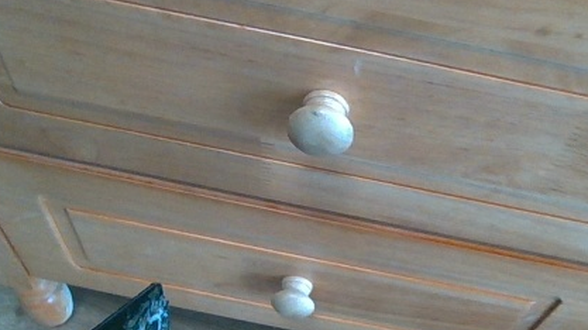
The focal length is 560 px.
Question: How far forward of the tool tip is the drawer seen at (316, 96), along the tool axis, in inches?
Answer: Approximately 4.8 inches.

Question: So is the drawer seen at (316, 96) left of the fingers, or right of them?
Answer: Left.

